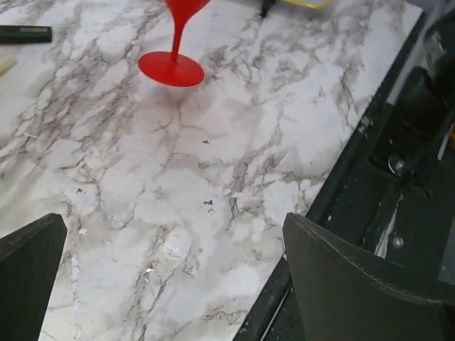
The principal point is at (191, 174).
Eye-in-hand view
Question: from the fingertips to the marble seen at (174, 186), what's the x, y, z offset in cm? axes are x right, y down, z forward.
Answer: [-1.2, -0.6, 25.6]

